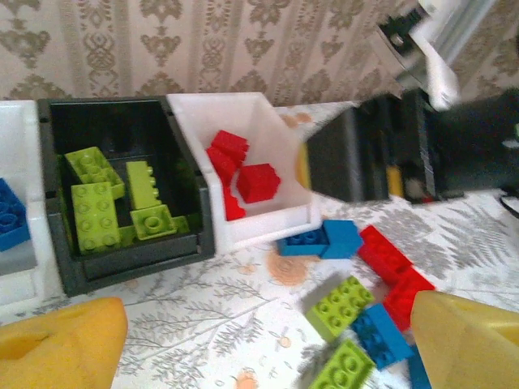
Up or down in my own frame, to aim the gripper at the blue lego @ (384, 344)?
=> Down
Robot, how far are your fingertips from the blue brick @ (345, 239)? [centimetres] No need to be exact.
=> 26 centimeters
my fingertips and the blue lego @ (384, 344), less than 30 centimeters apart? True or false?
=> True
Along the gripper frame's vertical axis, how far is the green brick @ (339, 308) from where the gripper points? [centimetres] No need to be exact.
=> Down 15 centimeters
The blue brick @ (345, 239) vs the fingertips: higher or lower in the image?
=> Higher
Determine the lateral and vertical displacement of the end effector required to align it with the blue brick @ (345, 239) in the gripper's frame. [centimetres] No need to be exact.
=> Right 8 centimeters, down 12 centimeters
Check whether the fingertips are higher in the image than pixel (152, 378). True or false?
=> True
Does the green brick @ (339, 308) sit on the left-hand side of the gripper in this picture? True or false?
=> False
